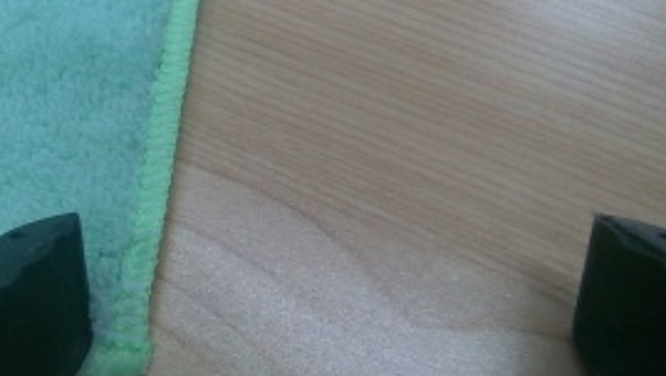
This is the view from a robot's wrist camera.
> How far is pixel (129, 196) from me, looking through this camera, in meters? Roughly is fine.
0.11
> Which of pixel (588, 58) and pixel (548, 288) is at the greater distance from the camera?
pixel (588, 58)
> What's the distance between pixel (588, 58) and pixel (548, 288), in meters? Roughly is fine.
0.06
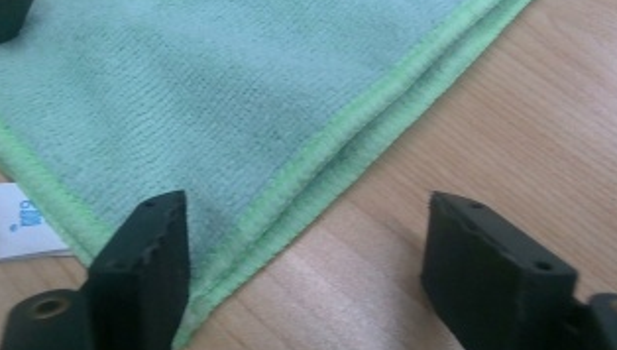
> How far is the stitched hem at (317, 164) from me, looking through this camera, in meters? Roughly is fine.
0.12
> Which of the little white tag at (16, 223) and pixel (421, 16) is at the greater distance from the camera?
pixel (421, 16)
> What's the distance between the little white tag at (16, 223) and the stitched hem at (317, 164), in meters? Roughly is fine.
0.08
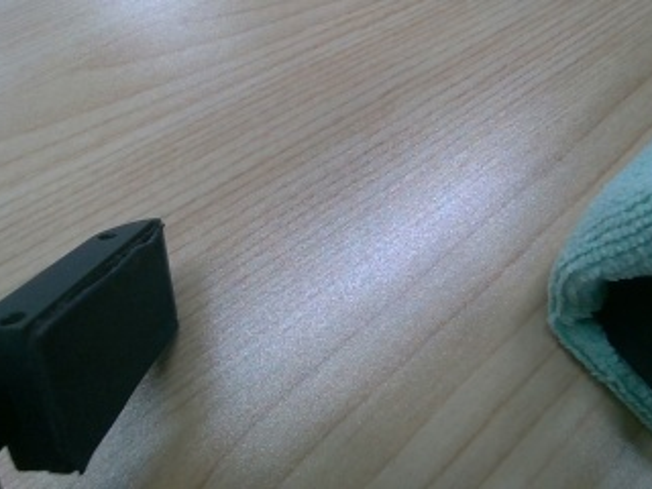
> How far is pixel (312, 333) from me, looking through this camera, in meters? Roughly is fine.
0.10
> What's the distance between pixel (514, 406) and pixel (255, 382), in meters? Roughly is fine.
0.05
